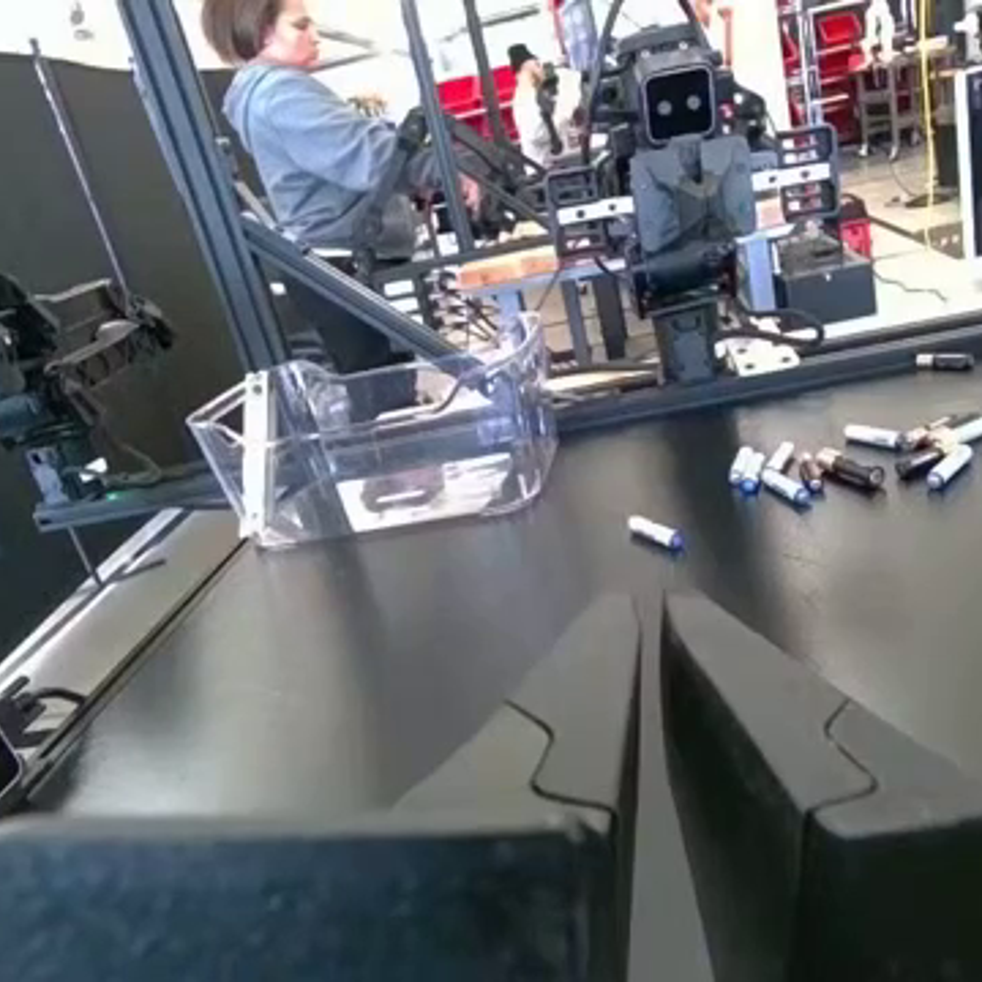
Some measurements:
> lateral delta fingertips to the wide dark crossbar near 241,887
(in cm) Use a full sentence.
In the left-right direction, the wide dark crossbar near 241,887 is displaced from the claw by 2.3cm left.
